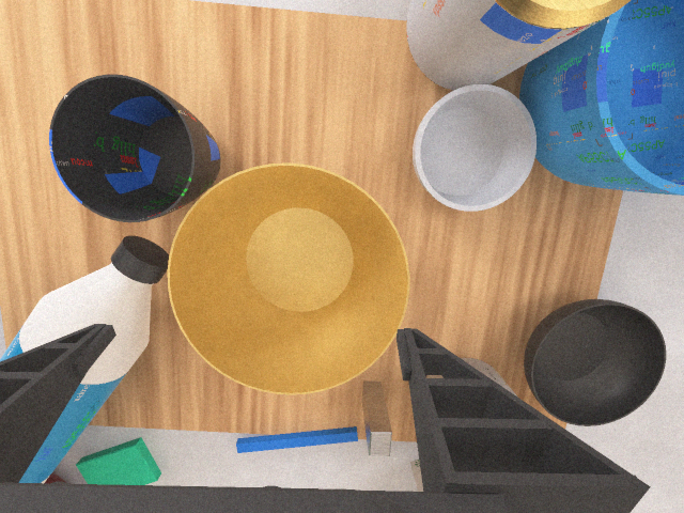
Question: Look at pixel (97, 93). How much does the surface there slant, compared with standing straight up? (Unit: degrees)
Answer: approx. 4 degrees

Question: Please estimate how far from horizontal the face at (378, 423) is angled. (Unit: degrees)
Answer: approx. 90 degrees

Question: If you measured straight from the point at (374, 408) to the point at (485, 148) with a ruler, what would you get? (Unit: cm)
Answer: approx. 18.8 centimeters

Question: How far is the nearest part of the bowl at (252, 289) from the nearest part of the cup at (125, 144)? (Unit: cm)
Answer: approx. 0.5 centimeters

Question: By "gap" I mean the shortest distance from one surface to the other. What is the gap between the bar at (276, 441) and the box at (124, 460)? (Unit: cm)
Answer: approx. 6.8 centimeters

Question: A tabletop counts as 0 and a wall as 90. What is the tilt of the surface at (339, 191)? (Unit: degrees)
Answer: approx. 66 degrees

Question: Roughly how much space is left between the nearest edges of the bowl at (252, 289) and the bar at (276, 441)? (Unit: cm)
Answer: approx. 8.4 centimeters

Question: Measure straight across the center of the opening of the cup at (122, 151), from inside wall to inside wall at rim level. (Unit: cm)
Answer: approx. 6.5 centimeters

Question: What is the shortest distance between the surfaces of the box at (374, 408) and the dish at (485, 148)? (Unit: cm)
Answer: approx. 13.9 centimeters

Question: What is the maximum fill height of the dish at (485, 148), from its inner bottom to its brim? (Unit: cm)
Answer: approx. 2.6 centimeters

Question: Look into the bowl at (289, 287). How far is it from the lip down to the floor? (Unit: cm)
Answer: approx. 6.0 centimeters

